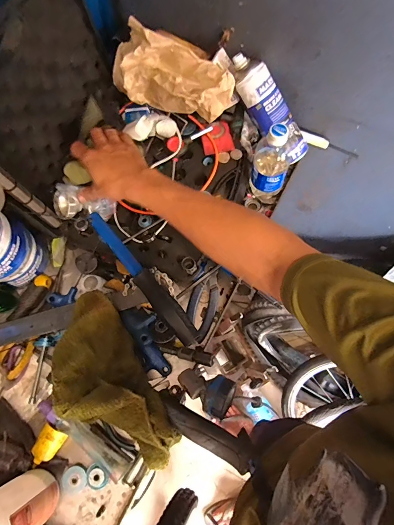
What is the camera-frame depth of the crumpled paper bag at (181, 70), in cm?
52.2
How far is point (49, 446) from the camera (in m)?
0.472
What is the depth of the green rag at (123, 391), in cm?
48.7
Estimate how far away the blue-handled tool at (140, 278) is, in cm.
51.4
